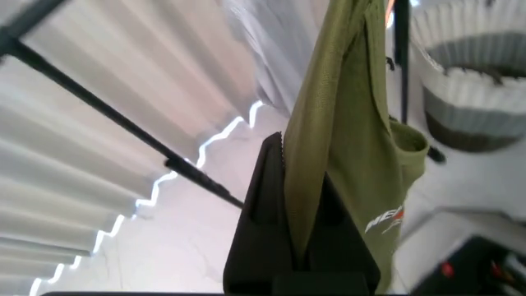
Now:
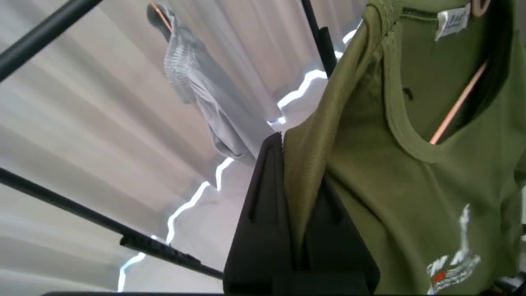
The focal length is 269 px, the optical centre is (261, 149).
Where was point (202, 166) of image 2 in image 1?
[238, 101]
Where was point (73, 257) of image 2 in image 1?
[117, 164]
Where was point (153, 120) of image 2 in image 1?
[199, 48]
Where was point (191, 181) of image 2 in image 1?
[227, 113]
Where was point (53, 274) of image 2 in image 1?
[101, 174]
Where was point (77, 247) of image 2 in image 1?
[121, 156]
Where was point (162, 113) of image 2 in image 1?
[209, 41]
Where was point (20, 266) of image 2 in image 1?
[76, 163]
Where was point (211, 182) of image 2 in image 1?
[245, 118]
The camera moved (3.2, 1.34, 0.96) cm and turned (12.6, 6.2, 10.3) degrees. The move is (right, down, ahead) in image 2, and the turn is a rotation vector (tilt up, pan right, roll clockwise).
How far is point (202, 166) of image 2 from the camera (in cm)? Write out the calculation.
Match in image 1: (238, 101)
Lens distortion: small
Without the rotation = (238, 101) rotated by (-12.6, -6.2, -10.3) degrees = (206, 168)
Parallax in x = 206 - 202 = 4 px, too small to triangulate
Estimated depth ~ 157.9 cm
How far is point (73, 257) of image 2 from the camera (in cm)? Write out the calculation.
Match in image 1: (117, 164)
Lens distortion: small
Without the rotation = (117, 164) rotated by (-12.6, -6.2, -10.3) degrees = (80, 260)
Parallax in x = 80 - 73 = 7 px, too small to triangulate
Estimated depth ~ 129.5 cm
